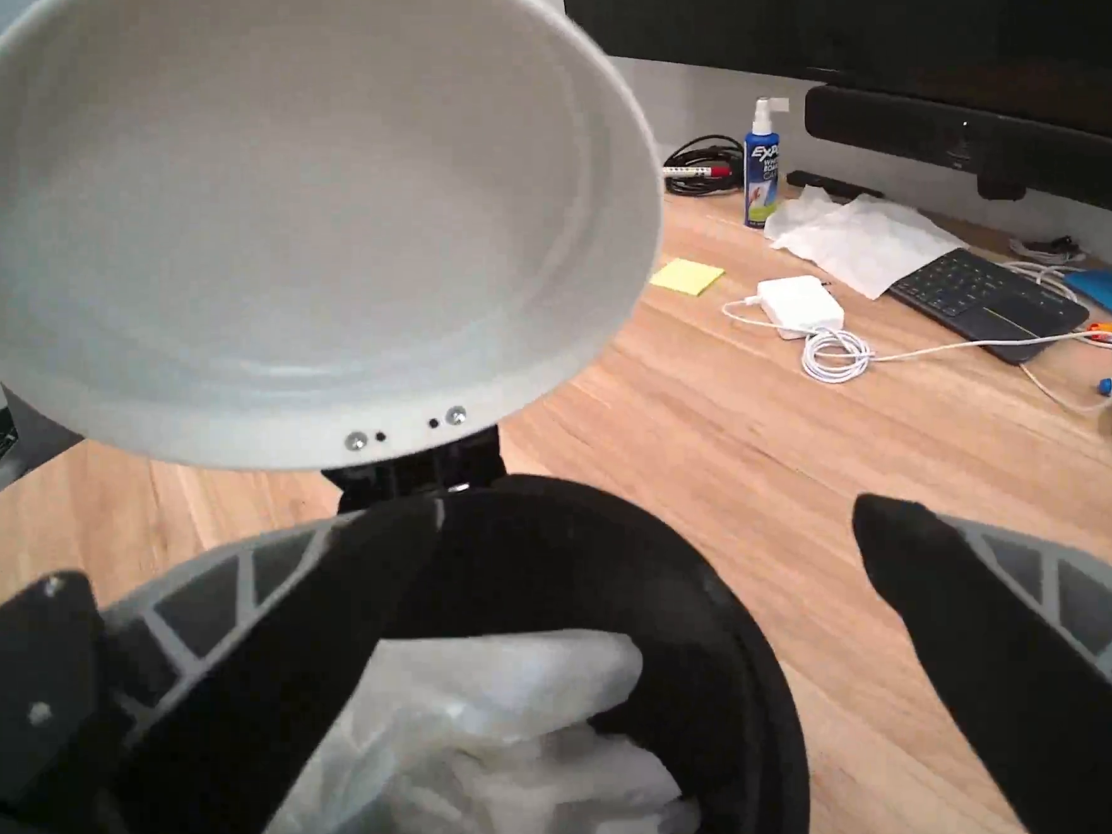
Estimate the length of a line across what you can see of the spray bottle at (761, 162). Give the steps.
Physical span ≈ 18.7 cm
Edges: (755, 228), (768, 98)
Span in the image = √((768 - 755)² + (228 - 98)²) = 131 px
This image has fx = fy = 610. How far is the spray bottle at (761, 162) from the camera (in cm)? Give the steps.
Depth = focal length · physical span / span in the image = 610 · 18.7 / 131 = 87.1 cm
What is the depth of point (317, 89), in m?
0.131
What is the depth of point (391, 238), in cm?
18.4
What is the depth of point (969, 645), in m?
0.078
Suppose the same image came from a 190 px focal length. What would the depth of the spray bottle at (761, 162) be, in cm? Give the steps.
Depth = focal length · physical span / span in the image = 190 · 18.7 / 131 = 27.1 cm
